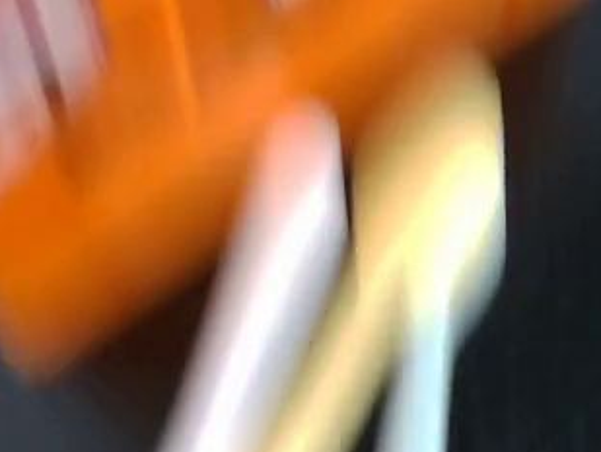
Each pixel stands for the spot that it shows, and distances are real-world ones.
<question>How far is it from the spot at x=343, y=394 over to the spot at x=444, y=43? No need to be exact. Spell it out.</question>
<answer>eleven centimetres</answer>
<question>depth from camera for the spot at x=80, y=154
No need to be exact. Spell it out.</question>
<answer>twenty-seven centimetres</answer>
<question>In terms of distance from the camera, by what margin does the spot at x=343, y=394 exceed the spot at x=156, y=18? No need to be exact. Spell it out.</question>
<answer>seven centimetres</answer>
